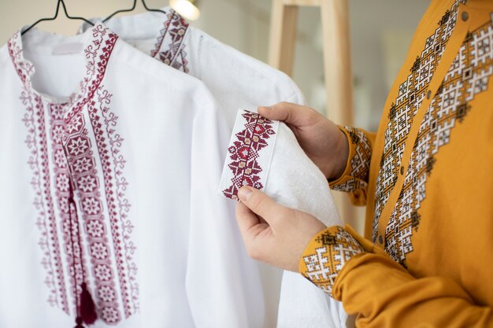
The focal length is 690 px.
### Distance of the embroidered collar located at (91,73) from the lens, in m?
About 1.032 m.

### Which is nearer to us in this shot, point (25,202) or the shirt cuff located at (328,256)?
Should be the shirt cuff located at (328,256).

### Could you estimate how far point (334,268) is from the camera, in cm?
Depth: 84.2 cm.

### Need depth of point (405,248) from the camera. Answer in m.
Estimated at 0.888 m.

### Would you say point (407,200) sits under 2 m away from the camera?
yes

